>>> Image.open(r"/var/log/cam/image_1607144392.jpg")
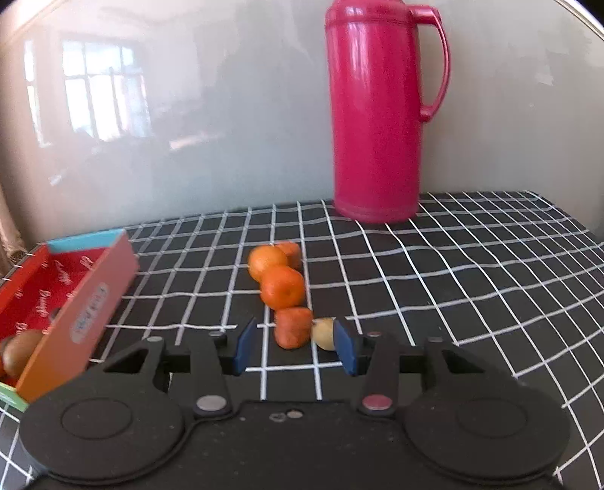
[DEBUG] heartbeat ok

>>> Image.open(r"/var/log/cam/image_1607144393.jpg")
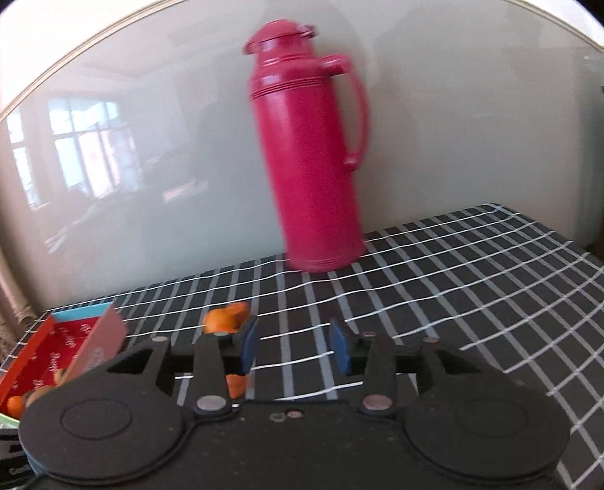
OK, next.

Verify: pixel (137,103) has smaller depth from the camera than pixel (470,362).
Nope.
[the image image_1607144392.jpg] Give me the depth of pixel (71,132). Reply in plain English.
Pixel (71,132) has a depth from the camera of 14.7 inches.
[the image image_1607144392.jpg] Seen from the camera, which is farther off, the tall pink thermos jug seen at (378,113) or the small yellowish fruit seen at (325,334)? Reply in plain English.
Of the tall pink thermos jug seen at (378,113) and the small yellowish fruit seen at (325,334), the one with the larger depth is the tall pink thermos jug.
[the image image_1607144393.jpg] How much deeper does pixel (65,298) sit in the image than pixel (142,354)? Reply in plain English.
Behind pixel (142,354), at a greater camera distance, sits pixel (65,298), by 18.1 inches.
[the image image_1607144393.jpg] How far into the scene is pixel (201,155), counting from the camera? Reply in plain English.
Relative to the camera, pixel (201,155) sits at a depth of 17.8 inches.
